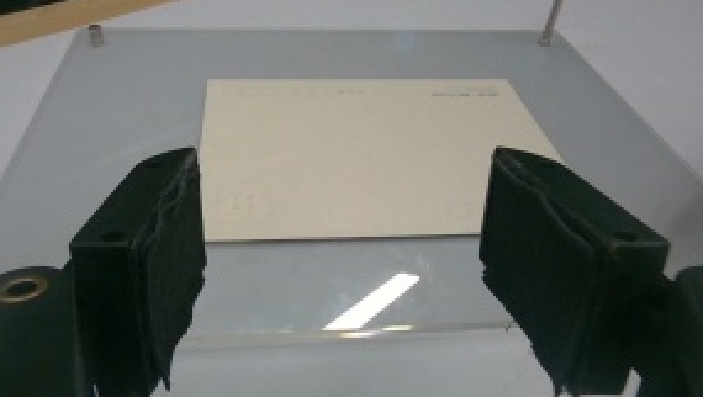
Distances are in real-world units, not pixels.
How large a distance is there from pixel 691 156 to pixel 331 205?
20.4cm

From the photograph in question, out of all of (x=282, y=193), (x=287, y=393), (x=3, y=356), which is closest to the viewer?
(x=3, y=356)

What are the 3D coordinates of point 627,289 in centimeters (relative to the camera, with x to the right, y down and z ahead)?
(3.8, 1.3, 7.7)

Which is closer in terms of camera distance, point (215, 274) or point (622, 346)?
point (622, 346)

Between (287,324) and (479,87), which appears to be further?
(479,87)

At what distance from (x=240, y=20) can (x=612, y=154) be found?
260mm

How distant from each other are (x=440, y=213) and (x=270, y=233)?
7.8cm

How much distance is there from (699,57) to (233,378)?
40.3 centimetres

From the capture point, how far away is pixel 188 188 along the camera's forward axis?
92 millimetres

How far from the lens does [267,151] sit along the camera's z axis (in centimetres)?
27.0

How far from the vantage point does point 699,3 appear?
494mm

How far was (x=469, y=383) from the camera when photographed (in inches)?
7.18

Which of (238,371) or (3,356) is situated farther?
(238,371)

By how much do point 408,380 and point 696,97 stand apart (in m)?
0.296

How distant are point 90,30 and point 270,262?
241 mm

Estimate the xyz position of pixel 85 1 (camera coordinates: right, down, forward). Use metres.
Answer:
(-0.220, -0.163, 0.429)

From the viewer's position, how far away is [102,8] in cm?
41.8

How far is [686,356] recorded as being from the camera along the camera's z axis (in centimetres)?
6.7

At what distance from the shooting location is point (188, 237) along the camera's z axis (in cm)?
9.1

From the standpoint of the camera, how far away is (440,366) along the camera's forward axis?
18.7 cm

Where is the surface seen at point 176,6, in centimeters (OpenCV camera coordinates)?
(-13.3, -14.5, 39.9)

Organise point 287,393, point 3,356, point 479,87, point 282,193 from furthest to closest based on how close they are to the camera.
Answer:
1. point 479,87
2. point 282,193
3. point 287,393
4. point 3,356

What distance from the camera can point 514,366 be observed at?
0.621ft
